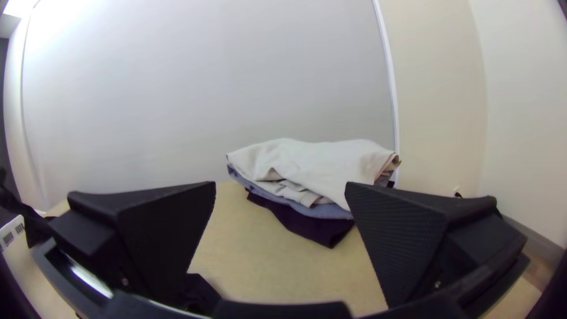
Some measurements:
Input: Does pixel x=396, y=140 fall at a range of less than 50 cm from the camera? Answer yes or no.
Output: No.
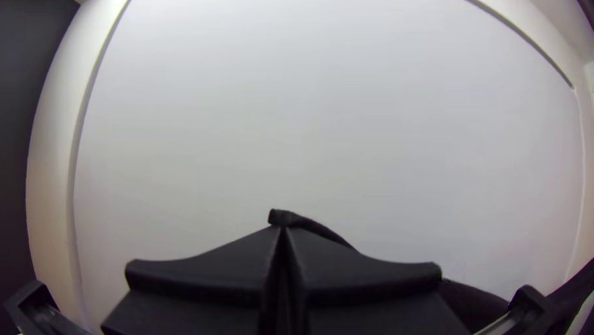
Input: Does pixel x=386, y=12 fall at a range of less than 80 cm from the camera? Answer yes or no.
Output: Yes.
